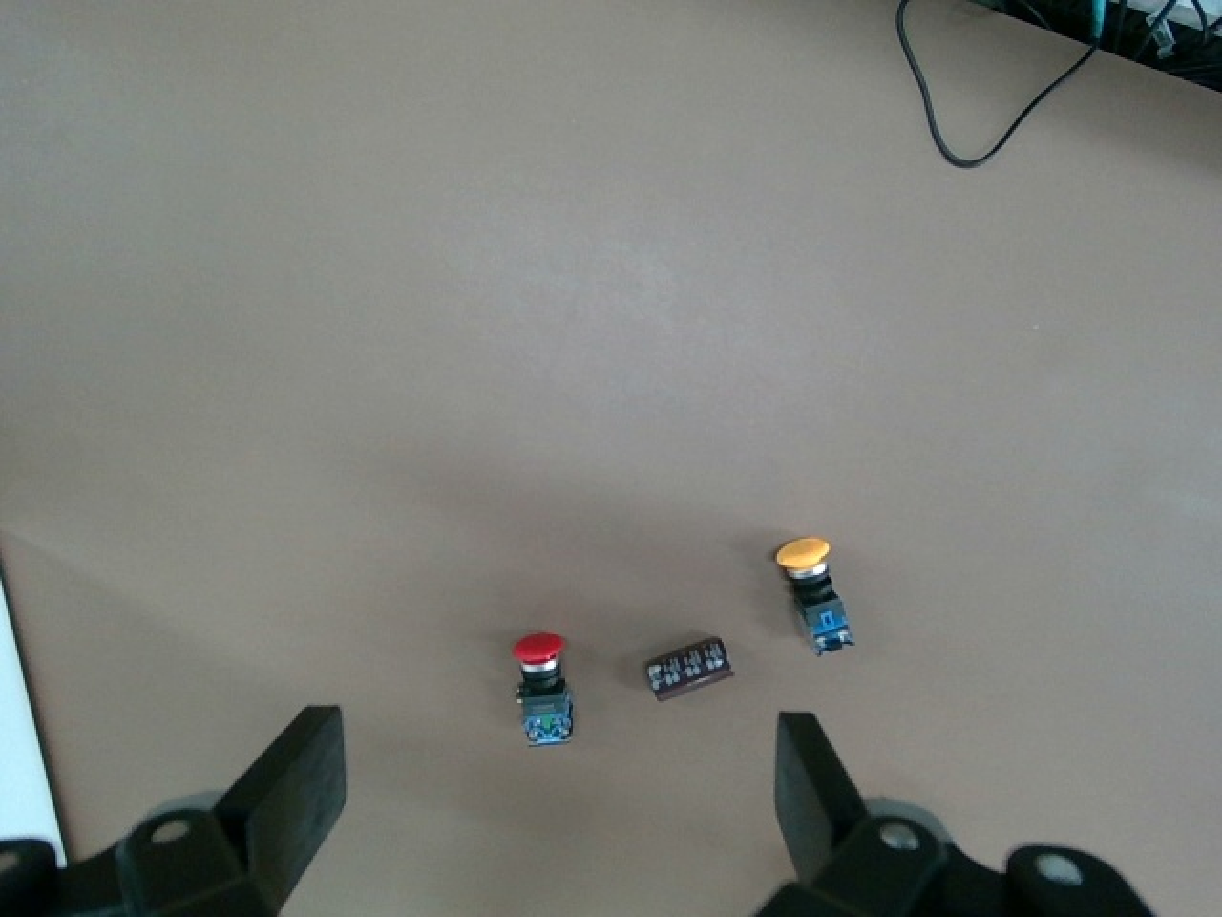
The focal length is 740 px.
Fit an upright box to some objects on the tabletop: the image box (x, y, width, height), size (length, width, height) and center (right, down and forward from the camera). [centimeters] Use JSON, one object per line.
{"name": "black rectangular module", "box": [645, 638, 88, 63], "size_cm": [6.2, 3.0, 2.2], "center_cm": [5.8, 15.8, 56.0]}

